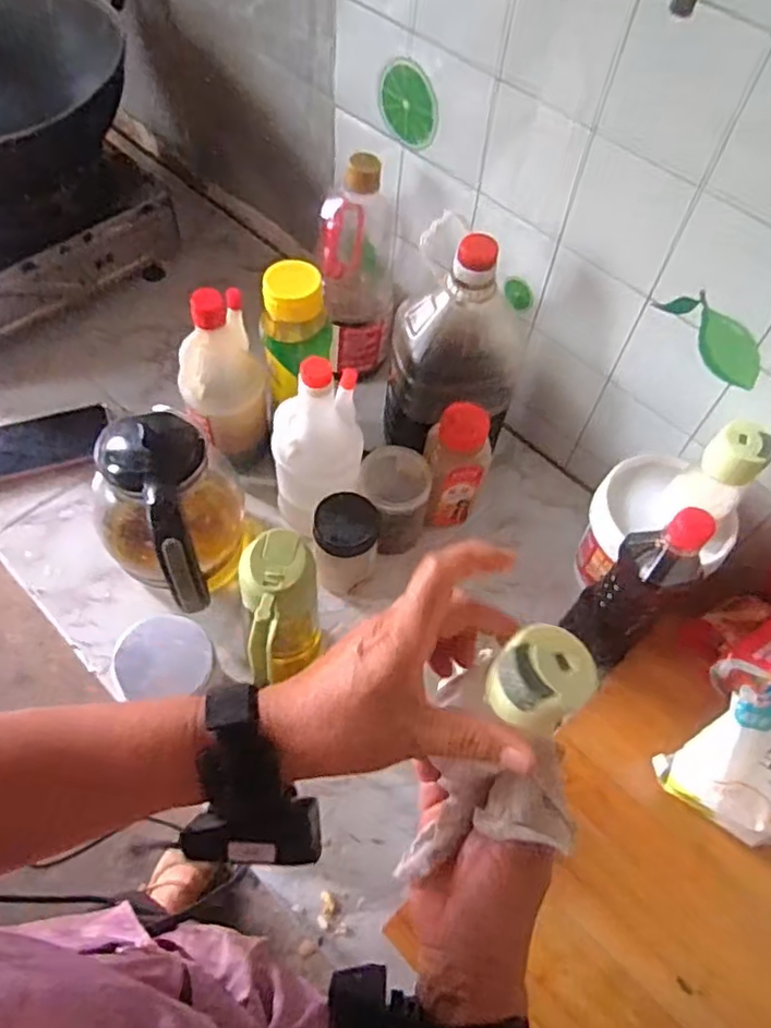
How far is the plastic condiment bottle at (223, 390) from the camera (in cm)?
69.9
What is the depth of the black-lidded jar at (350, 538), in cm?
68.9
